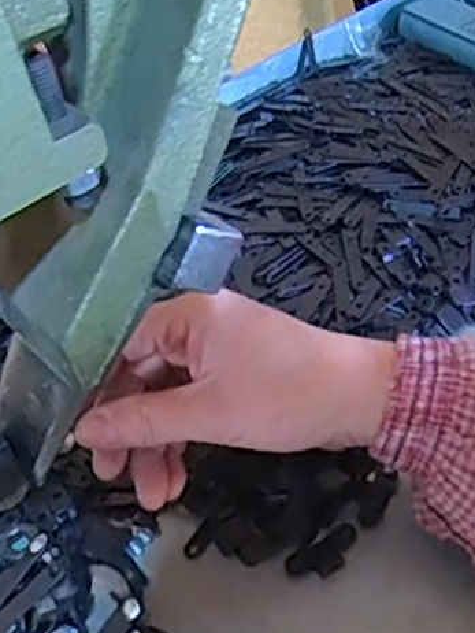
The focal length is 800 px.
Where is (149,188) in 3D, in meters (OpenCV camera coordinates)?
(-0.024, -0.035, 0.220)

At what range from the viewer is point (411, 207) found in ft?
1.656

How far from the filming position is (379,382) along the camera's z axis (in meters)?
0.327

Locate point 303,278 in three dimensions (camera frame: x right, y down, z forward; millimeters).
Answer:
(39, -23, 474)

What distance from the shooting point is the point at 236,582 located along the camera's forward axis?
0.375 meters

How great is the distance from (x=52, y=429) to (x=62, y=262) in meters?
0.063

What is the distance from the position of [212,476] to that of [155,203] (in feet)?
0.710

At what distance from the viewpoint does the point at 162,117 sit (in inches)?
8.44

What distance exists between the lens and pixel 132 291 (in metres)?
0.238

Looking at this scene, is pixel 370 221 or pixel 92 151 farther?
pixel 370 221

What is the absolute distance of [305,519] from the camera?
38.4 cm

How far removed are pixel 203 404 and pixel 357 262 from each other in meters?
0.182

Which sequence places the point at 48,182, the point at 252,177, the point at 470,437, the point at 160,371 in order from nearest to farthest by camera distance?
the point at 48,182 → the point at 470,437 → the point at 160,371 → the point at 252,177

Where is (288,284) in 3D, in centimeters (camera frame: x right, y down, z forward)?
(3.0, -2.0, 47.2)

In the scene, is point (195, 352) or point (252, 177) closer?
point (195, 352)

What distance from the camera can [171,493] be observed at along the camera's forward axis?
36.7 centimetres

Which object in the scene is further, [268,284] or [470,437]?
[268,284]

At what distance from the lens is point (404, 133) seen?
0.558 m

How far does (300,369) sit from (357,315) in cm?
13.6

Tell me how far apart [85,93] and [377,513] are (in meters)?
0.244

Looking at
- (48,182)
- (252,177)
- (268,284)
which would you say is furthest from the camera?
(252,177)

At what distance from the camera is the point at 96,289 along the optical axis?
236mm

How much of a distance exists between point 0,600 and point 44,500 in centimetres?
5.6
